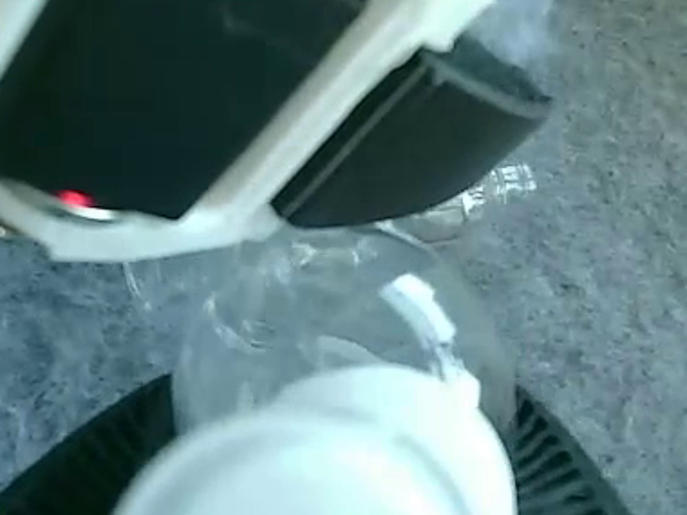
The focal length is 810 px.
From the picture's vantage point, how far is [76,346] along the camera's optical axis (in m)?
0.193

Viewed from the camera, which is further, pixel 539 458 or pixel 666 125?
pixel 666 125

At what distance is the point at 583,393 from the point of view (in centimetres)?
23.5

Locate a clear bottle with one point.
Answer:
(311, 326)

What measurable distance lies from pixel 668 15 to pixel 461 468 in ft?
1.076

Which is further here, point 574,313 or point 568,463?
point 574,313

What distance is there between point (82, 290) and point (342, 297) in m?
0.111

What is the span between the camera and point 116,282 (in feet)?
0.674

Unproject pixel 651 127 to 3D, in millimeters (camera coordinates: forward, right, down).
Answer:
(315, 115, -49)

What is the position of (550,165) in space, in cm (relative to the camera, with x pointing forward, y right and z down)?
(28.4, 7.1, -3.2)

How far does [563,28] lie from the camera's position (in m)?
0.334

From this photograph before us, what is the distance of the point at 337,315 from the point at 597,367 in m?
0.151

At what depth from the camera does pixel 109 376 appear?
192mm

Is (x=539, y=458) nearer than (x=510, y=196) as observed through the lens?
Yes

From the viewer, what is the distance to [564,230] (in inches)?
10.58

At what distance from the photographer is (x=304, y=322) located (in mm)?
113

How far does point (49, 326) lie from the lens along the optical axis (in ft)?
0.634

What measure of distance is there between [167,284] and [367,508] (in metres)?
0.145
